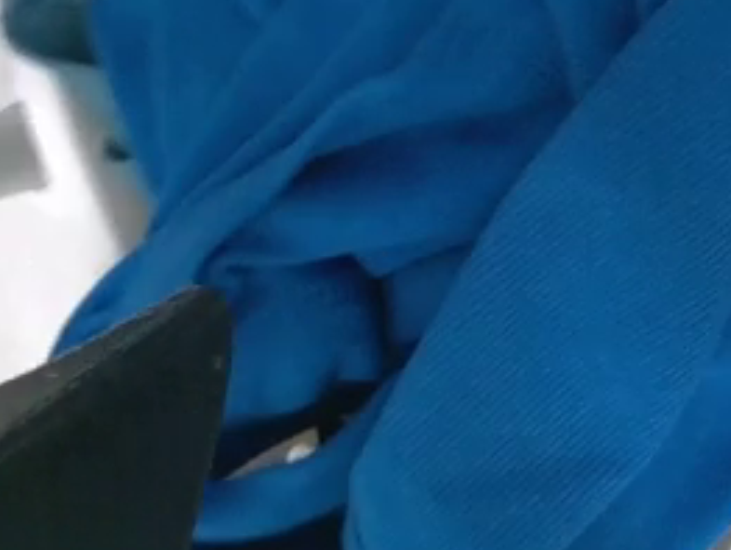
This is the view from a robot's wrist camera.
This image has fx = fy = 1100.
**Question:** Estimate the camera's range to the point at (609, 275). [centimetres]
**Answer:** 19.5cm

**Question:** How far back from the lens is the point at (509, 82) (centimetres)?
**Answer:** 20.6cm

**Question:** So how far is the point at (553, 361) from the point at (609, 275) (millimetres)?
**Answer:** 20mm

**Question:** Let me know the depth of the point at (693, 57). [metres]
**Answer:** 0.175m

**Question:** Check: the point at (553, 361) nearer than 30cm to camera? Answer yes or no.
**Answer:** yes

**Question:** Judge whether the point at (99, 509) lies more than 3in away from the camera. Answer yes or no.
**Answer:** yes

